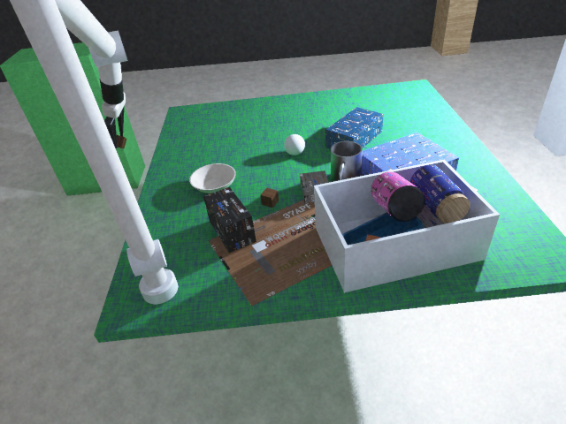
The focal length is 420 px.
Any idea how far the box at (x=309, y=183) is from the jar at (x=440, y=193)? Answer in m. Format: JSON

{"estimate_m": 0.338}

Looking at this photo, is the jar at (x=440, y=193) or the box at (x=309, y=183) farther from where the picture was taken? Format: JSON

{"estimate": "box"}

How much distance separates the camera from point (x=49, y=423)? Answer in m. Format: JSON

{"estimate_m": 1.369}

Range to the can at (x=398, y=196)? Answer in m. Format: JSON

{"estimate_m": 0.792}

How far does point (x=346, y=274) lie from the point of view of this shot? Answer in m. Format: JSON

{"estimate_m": 0.776}

